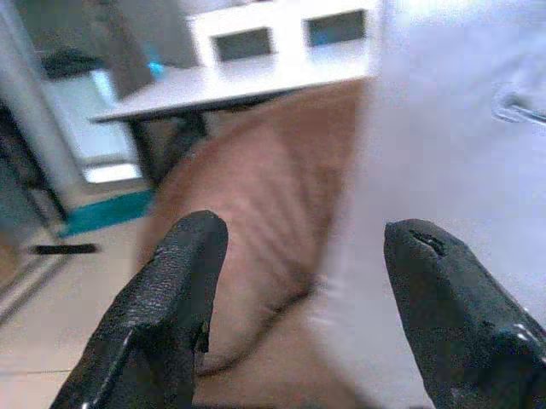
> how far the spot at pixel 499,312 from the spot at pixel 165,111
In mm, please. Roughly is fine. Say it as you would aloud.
Eight hundred forty-four millimetres
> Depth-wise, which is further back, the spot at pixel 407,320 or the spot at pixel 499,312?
The spot at pixel 407,320
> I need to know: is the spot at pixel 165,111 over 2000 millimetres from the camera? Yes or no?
No
